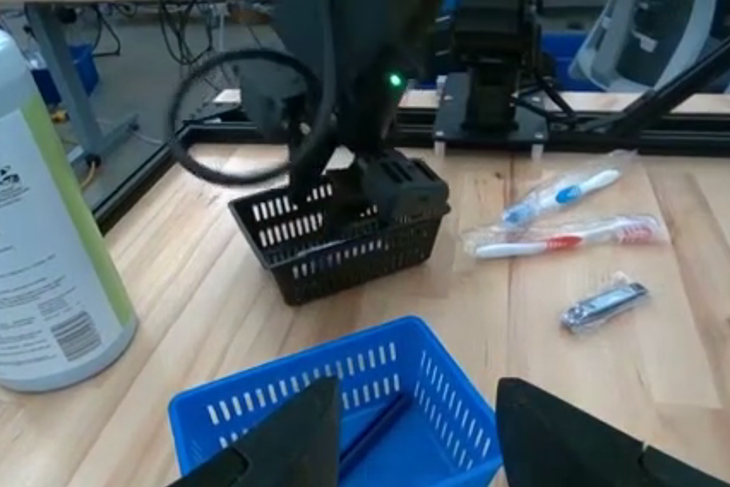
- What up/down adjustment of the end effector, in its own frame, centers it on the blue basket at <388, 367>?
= 9.8 cm down
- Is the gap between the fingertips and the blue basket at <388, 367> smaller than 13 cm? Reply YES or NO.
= NO
